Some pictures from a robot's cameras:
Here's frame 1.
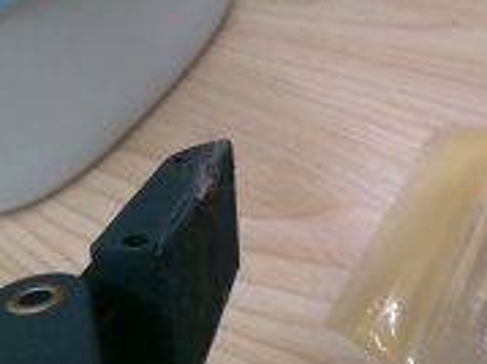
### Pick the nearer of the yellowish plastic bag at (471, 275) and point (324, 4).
The yellowish plastic bag at (471, 275).

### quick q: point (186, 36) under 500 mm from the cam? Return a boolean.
True

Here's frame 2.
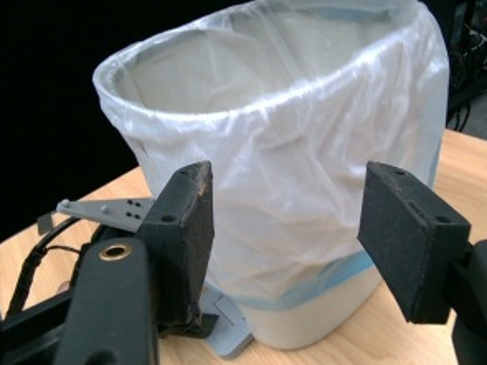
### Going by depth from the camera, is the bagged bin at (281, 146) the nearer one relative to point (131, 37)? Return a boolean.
True

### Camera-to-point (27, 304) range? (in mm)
428 mm.

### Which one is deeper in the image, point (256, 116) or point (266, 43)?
Point (266, 43).

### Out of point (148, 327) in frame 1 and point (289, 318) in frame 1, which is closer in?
Point (148, 327) in frame 1.

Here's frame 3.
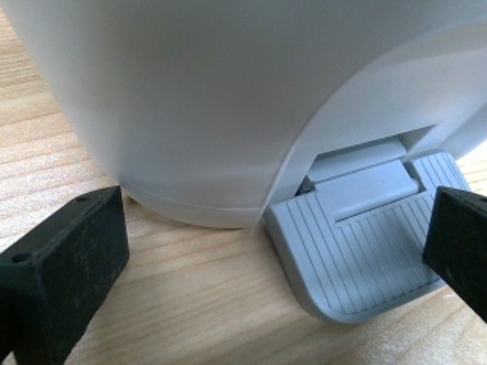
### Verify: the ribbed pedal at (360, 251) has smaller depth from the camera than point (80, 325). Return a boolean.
False

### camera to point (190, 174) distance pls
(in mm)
77 mm.

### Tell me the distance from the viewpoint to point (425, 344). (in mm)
99 mm.

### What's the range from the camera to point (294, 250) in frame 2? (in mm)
205 mm.

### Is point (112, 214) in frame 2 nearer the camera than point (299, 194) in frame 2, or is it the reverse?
Point (299, 194) in frame 2.

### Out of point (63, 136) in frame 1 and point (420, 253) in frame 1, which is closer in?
Point (420, 253) in frame 1.

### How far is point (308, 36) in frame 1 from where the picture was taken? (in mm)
261 mm.

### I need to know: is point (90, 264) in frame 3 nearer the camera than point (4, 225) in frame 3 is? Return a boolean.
True

